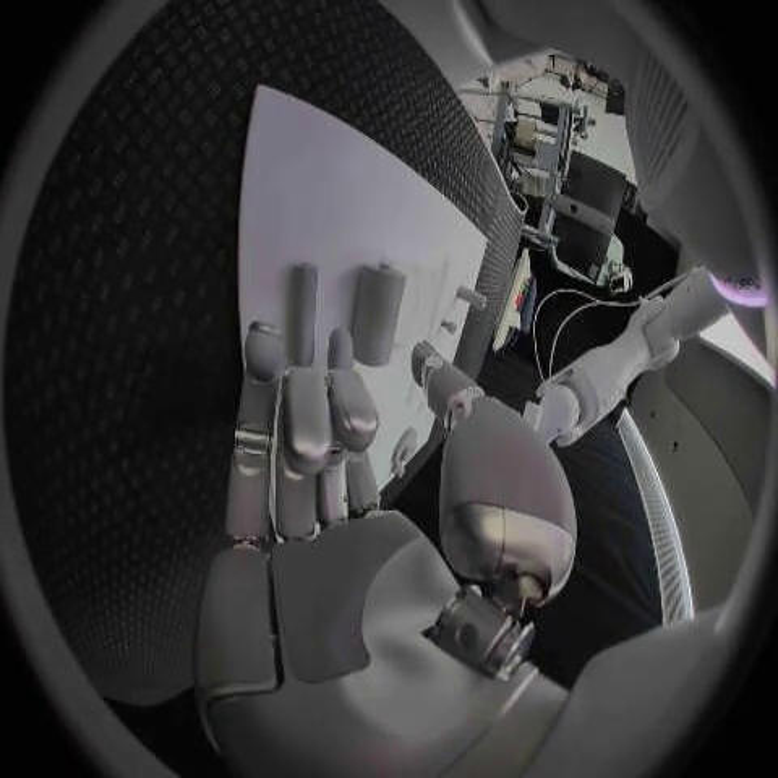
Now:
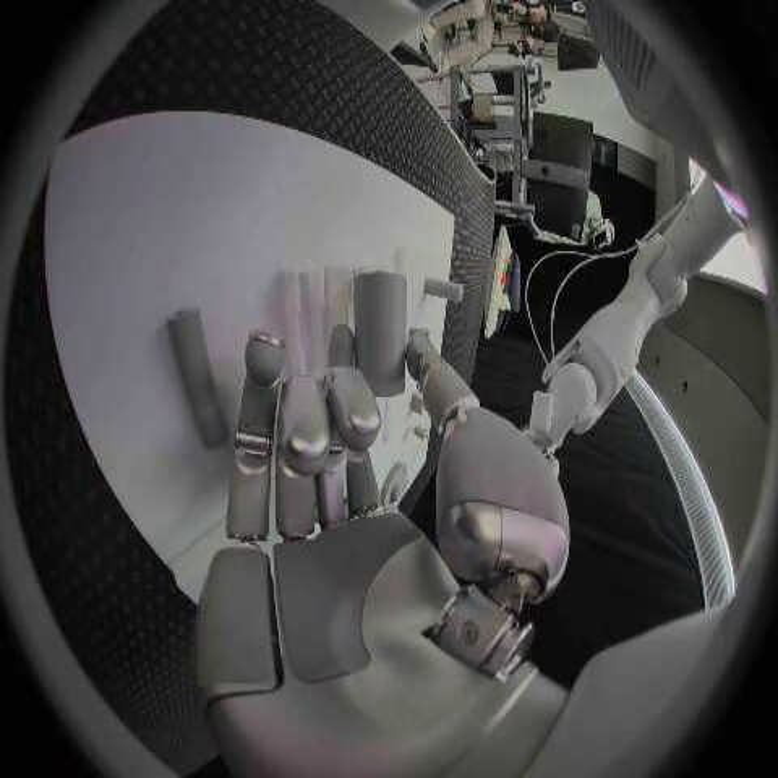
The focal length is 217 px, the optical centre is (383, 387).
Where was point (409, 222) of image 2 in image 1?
[453, 238]
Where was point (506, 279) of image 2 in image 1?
[521, 299]
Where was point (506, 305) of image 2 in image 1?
[517, 324]
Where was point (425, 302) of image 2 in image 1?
[454, 303]
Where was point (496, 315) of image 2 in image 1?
[506, 331]
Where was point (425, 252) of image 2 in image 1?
[459, 263]
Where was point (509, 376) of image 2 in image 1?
[509, 392]
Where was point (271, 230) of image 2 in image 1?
[372, 224]
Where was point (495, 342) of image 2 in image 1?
[501, 356]
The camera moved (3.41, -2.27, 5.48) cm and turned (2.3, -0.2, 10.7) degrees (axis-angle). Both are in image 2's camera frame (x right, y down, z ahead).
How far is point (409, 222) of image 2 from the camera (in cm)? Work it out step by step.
Match in image 1: (453, 238)
Lens distortion: too large to triangulate
Depth ≈ 19.2 cm
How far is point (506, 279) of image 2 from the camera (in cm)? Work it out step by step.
Match in image 1: (521, 299)
Lens distortion: too large to triangulate
Depth ≈ 122.6 cm
